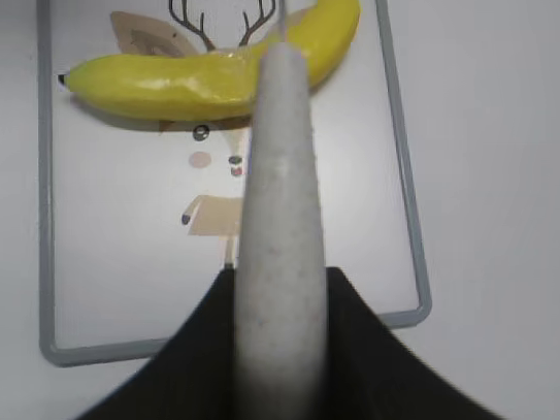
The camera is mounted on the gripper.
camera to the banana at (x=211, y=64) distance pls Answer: 285 millimetres.
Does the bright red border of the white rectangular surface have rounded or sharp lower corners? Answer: The lower corners are rounded, but the border is grey rather than bright red.
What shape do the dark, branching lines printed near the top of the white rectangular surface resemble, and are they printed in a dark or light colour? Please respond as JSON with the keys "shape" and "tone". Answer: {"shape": "antlers", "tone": "dark"}
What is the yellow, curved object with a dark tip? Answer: It is a banana.
